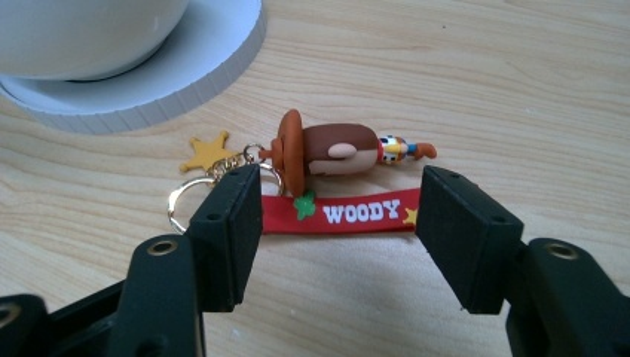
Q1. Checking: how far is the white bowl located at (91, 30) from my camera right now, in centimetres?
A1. 13.3 cm

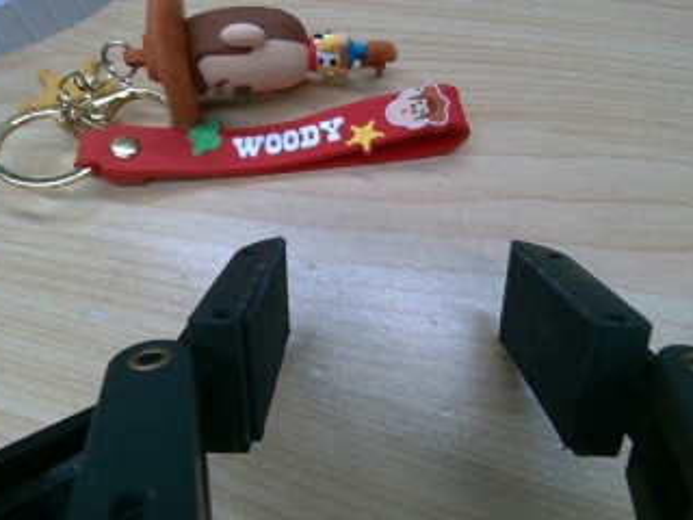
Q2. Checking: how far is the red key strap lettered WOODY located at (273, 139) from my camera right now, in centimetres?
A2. 13.7 cm

